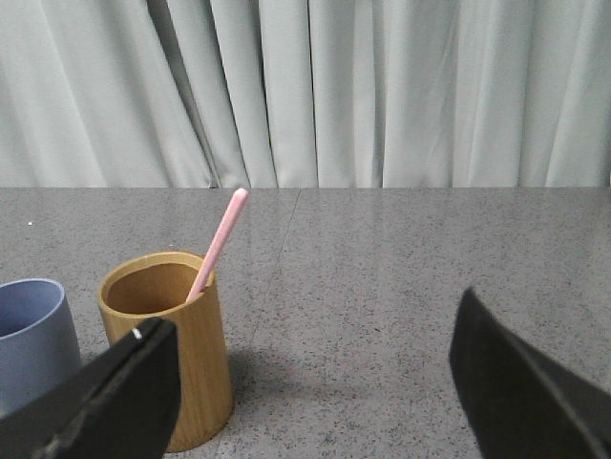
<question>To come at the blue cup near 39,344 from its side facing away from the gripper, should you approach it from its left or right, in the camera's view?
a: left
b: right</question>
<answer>a</answer>
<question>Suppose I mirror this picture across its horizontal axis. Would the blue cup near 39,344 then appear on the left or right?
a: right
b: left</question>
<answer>b</answer>
